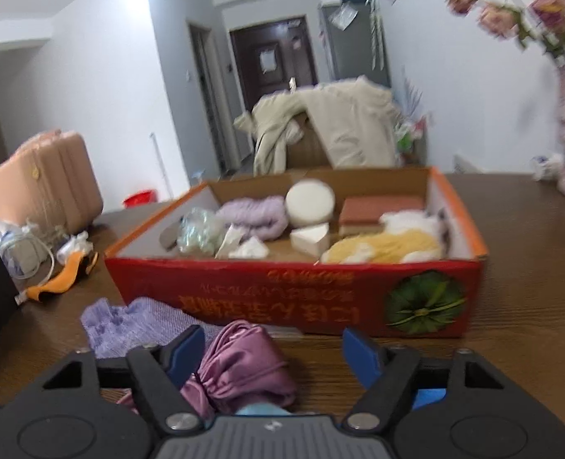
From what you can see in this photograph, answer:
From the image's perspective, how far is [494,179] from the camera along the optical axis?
47.9cm

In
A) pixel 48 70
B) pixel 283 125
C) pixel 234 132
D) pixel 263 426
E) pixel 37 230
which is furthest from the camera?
pixel 234 132

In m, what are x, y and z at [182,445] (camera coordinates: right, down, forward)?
(-0.018, 0.039, 0.044)

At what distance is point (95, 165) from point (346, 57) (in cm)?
277.6

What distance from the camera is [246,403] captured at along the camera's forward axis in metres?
0.157

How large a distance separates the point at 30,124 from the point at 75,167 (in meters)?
3.609

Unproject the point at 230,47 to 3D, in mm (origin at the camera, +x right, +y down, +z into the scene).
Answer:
(-765, -2804, 4077)

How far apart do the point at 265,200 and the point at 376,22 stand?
280.8 cm

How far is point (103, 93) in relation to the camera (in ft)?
8.091

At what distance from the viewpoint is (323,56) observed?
156.91 inches

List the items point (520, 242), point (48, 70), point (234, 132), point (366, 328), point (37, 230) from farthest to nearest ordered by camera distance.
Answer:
point (234, 132), point (48, 70), point (37, 230), point (520, 242), point (366, 328)

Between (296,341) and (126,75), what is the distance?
9.948 feet

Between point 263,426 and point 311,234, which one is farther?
point 311,234

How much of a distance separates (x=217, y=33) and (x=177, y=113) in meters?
1.980

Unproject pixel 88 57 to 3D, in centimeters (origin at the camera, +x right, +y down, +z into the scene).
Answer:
(-192.2, -180.4, 229.8)

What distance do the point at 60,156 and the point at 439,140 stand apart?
166.4cm

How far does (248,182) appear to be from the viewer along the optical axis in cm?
43.5

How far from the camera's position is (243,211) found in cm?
39.0

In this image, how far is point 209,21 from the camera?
11.194 ft

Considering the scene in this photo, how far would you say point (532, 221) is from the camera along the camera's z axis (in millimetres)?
325

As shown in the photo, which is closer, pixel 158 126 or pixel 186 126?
pixel 158 126

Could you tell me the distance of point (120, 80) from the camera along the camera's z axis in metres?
2.401

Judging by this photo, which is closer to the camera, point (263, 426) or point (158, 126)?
point (263, 426)
